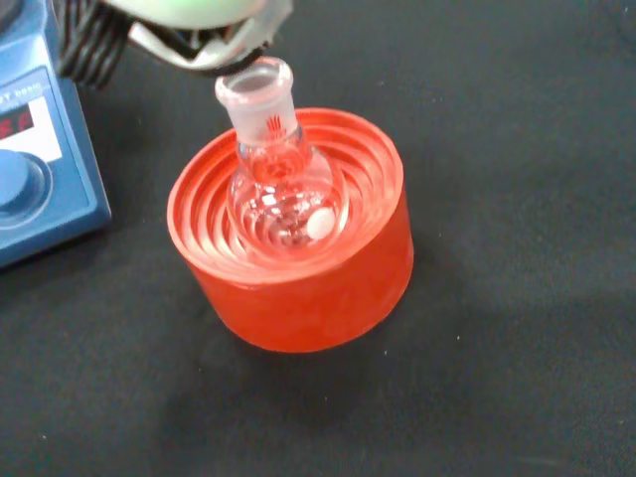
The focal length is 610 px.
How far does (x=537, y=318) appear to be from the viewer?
0.767 feet

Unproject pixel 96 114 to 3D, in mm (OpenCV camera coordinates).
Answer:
(-139, -78, 380)

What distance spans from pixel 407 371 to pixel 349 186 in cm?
7.9

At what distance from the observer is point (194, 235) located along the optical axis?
0.237m

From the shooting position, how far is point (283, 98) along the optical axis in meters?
0.204

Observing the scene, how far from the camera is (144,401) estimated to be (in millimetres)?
243

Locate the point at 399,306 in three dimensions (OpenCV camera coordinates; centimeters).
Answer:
(3.2, 2.8, 24.9)

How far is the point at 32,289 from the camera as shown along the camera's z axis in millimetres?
294

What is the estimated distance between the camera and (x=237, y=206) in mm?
236

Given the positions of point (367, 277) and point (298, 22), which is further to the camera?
point (298, 22)

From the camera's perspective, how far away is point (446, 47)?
357 mm

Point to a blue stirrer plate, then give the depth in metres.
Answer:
(40, 150), 0.302 metres

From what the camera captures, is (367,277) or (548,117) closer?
(367,277)

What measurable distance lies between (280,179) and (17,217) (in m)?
0.144

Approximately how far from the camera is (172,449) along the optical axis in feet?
0.747

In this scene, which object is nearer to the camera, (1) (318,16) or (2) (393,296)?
(2) (393,296)

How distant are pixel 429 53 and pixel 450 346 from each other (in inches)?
7.64

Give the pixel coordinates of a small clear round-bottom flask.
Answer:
[280,178]

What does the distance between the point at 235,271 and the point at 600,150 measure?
7.07 inches

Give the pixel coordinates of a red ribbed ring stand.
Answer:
(298, 257)
